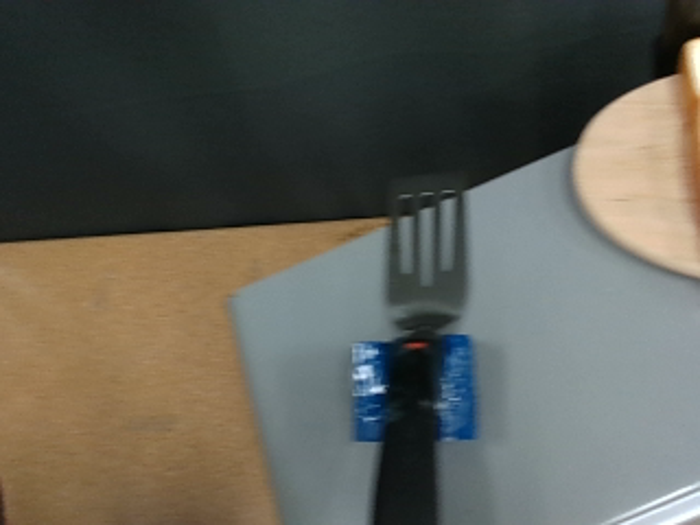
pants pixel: Not found
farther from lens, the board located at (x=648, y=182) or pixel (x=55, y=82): Pixel (x=55, y=82)
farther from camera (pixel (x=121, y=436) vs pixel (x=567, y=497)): Pixel (x=121, y=436)
